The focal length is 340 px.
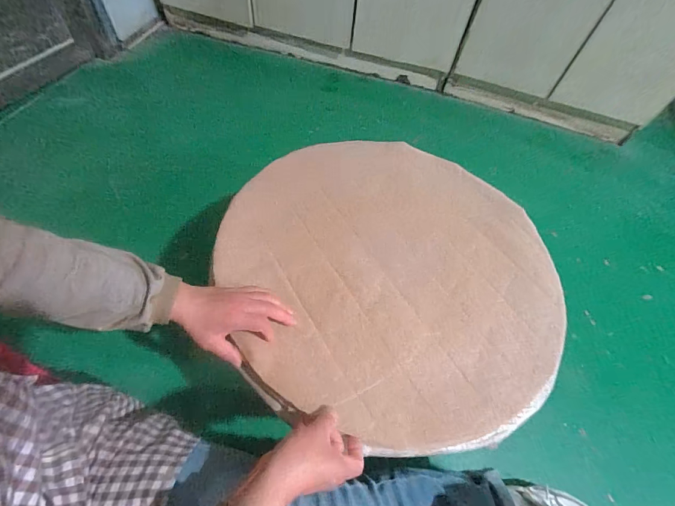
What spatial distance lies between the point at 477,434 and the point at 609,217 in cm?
96.1

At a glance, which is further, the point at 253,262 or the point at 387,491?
the point at 253,262

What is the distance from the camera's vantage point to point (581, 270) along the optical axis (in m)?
0.965

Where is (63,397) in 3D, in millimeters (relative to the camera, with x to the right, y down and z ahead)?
(-318, 168, 393)

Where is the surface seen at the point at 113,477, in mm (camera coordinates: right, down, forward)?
(-234, 234, 354)

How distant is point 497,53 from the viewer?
1.179 m

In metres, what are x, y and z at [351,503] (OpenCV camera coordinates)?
(0.016, 0.285, 0.385)

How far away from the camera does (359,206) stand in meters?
0.604

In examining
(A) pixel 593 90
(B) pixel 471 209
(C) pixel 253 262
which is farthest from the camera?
(A) pixel 593 90

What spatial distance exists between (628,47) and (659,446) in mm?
1104

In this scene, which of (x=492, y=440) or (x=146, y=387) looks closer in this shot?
(x=492, y=440)

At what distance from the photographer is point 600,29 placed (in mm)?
1023

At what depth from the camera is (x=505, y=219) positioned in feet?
1.992

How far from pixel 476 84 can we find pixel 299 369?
125.2 centimetres

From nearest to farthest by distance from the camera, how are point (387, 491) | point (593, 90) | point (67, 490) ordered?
point (67, 490) < point (387, 491) < point (593, 90)

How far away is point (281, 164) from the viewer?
24.82 inches

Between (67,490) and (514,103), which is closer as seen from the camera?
(67,490)

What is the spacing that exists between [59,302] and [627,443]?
0.983 metres

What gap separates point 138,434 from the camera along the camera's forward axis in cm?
40.4

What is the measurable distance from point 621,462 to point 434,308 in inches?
21.11

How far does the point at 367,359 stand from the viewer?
0.462 metres

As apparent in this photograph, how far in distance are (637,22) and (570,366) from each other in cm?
100.9

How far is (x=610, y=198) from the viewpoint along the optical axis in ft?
3.499
